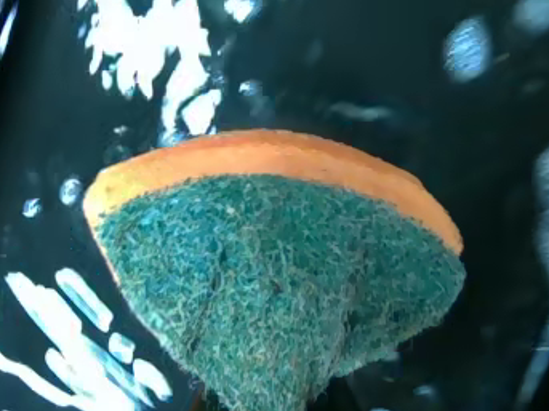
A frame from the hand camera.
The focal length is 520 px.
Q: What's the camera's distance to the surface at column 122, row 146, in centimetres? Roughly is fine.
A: 15
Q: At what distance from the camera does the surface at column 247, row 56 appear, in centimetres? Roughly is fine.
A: 14
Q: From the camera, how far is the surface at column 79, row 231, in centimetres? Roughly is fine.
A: 15
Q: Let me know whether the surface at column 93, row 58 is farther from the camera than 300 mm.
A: No
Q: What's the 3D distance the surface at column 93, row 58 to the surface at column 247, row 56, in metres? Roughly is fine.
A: 0.04
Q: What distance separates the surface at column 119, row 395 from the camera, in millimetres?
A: 163
